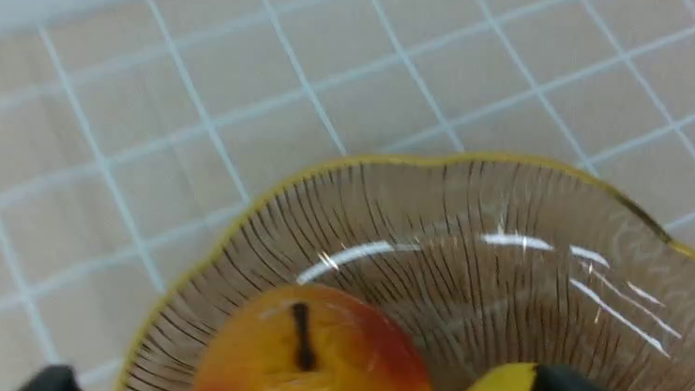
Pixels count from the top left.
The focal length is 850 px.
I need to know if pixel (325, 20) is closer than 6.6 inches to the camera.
No

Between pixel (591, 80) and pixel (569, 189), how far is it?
3.5 inches

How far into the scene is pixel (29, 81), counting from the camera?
13.5 inches

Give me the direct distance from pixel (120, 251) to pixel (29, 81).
3.3 inches

